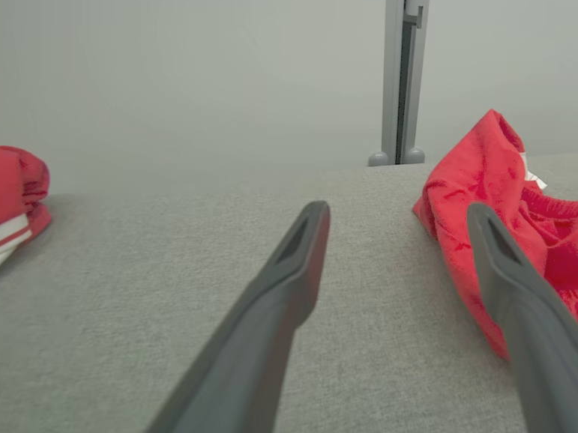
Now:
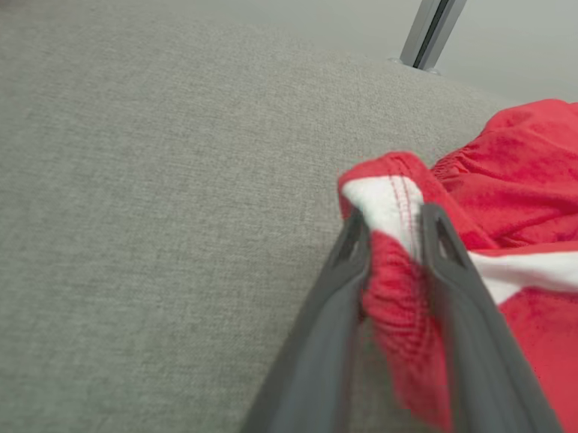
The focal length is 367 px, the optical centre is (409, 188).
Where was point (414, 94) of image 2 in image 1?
[384, 197]
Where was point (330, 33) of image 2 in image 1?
[315, 153]
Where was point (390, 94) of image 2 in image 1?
[363, 204]
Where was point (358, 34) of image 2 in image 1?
[339, 145]
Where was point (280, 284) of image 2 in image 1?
[291, 411]
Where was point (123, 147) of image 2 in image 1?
[155, 333]
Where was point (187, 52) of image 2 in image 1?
[192, 232]
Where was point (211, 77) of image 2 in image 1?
[212, 248]
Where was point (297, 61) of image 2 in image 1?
[281, 205]
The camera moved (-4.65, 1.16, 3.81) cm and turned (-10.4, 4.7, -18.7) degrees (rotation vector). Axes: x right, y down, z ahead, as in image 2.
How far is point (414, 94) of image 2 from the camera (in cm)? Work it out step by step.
Same point in image 1: (384, 197)
Lens distortion: small
Without the rotation = (384, 197) rotated by (10.4, -4.7, 18.7) degrees = (363, 117)
Parallax in x = 363 - 414 = -51 px
Pixels from centre = 363 - 409 = -46 px
Depth = (focal length * move right - pixels from centre * move ahead) / parallax = (367 * (-4.65) - (-46) * 3.81) / (-51) = (-1706.55 - (-175.26)) / (-51) = -1531.29 / (-51) = 30.0 cm
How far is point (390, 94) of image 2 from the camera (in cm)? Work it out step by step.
Same point in image 1: (363, 204)
Lens distortion: small
Without the rotation = (363, 204) rotated by (10.4, -4.7, 18.7) degrees = (340, 117)
Parallax in x = 340 - 390 = -50 px
Pixels from centre = 340 - 409 = -69 px
Depth = (focal length * move right - pixels from centre * move ahead) / parallax = (367 * (-4.65) - (-69) * 3.81) / (-50) = (-1706.55 - (-262.89)) / (-50) = -1443.66 / (-50) = 28.9 cm
